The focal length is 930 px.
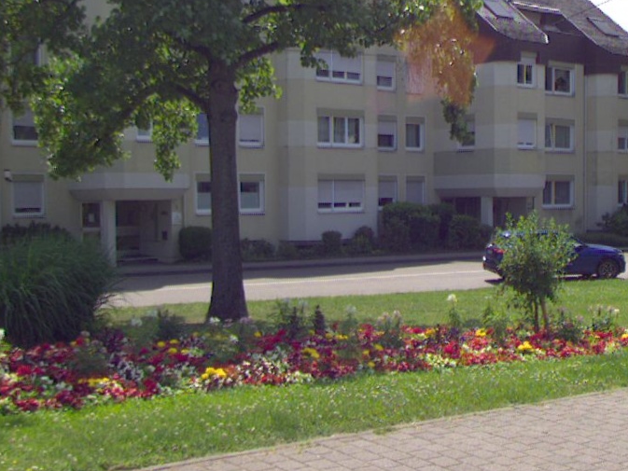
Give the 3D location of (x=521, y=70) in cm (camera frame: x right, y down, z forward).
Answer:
(944, -722, 4162)

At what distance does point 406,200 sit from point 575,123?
10783mm

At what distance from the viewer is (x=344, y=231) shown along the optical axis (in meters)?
40.2

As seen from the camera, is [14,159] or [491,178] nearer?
[14,159]

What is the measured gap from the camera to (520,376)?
7.84 meters

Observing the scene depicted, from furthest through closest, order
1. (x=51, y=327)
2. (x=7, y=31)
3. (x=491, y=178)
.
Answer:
(x=491, y=178), (x=7, y=31), (x=51, y=327)

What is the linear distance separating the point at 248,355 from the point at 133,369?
1178 millimetres

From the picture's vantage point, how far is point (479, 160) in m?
42.2

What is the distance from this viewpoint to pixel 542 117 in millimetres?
42391

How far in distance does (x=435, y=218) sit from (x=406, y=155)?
17.3 ft

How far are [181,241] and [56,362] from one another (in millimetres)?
28284

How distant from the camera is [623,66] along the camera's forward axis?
46.1 meters

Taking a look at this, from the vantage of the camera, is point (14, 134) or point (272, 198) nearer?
point (14, 134)

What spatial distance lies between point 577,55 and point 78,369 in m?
42.1

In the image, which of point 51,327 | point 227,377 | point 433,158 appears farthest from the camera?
point 433,158

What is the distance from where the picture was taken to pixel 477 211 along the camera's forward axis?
4658 cm

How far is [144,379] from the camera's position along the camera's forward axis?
721 cm

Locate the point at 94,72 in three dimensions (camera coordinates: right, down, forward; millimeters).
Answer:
(-3734, -2697, 16237)

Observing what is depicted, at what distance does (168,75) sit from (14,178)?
20299mm

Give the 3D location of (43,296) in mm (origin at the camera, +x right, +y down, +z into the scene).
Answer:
(-2840, 617, 10005)

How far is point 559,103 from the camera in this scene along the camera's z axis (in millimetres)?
44918

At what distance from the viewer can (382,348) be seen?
8874mm

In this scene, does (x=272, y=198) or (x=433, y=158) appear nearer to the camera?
(x=272, y=198)
